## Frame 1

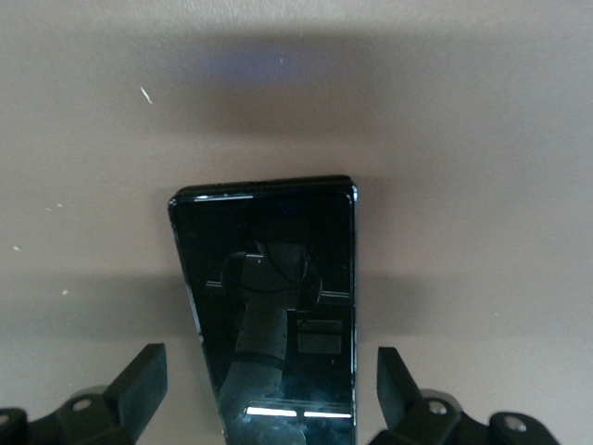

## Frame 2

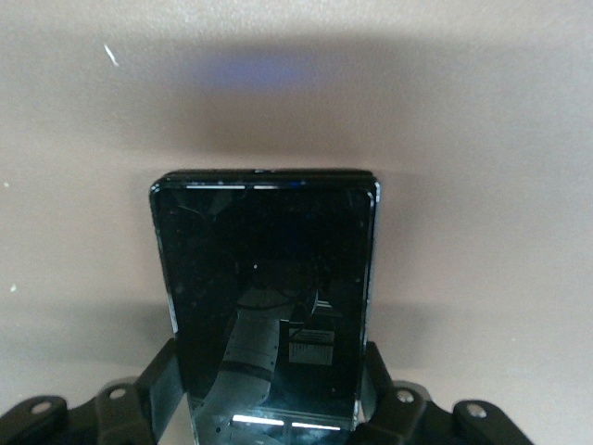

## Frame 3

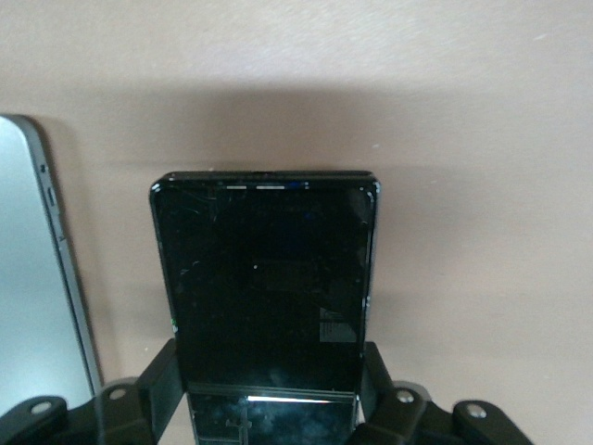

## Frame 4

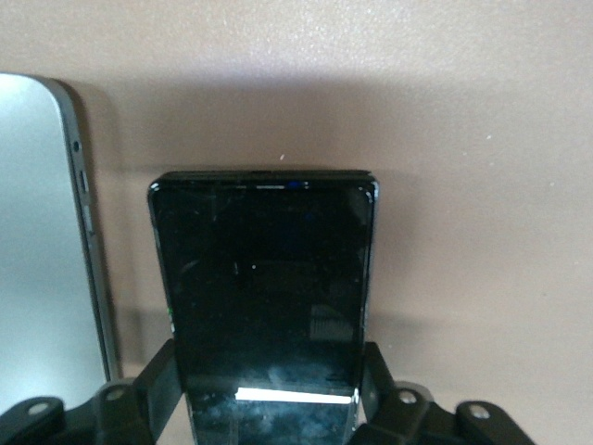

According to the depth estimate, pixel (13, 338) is 15.4 cm from the camera.
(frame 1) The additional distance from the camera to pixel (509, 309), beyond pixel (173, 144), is 3.7 cm.
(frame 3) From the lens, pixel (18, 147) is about 14.3 cm away.
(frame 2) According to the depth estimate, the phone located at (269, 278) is 12.3 cm from the camera.
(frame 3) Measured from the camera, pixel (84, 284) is 17.1 cm away.
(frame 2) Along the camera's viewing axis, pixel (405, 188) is 12.0 cm out.
